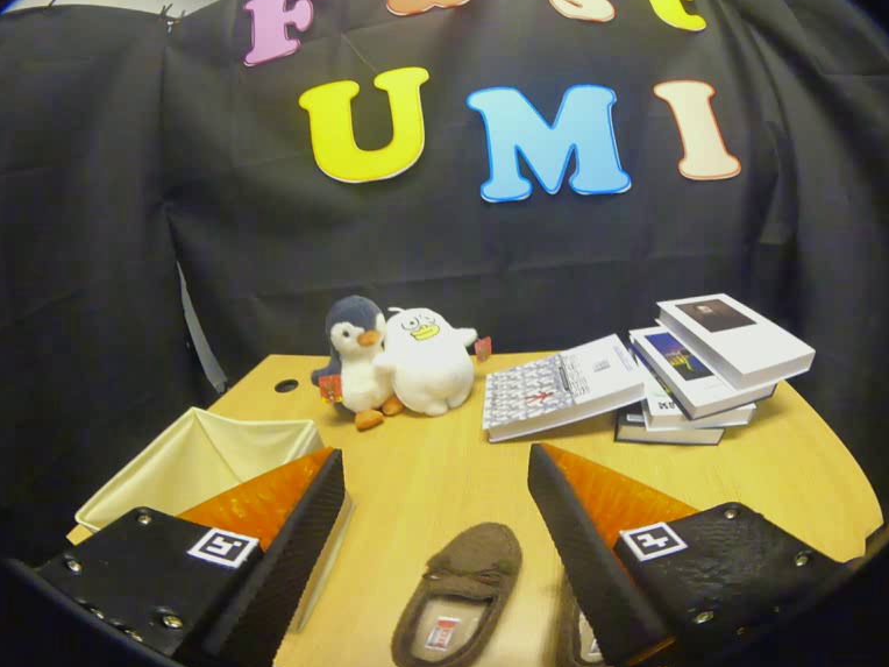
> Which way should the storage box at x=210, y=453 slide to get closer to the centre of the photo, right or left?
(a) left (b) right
(b)
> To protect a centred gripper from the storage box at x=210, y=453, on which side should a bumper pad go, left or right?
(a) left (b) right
(a)
